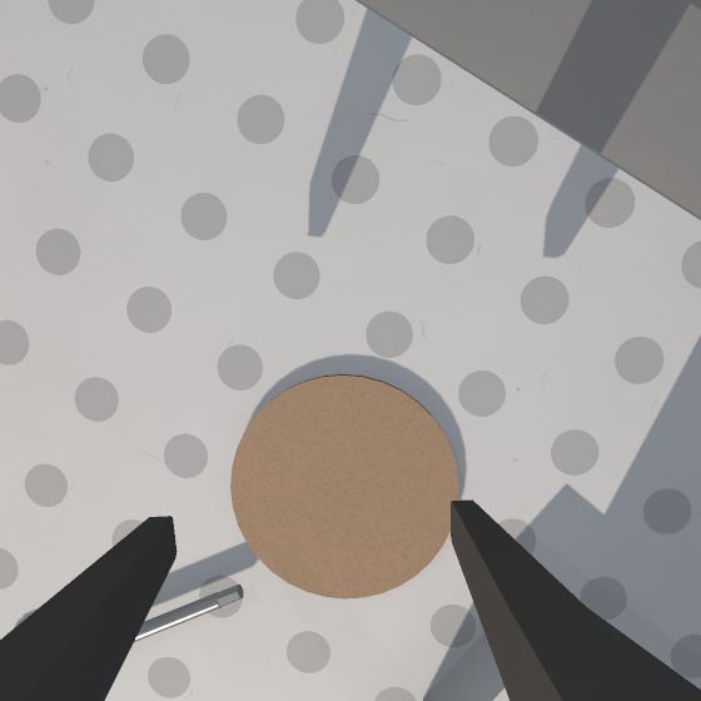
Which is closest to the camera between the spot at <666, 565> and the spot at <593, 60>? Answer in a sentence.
The spot at <666, 565> sits closer.
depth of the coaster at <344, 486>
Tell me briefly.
Depth: 7.9 in.
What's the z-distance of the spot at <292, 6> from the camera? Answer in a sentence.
It's roughly 7.5 in from the lens.
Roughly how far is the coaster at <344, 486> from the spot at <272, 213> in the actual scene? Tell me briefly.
Somewhere around 4.6 in.
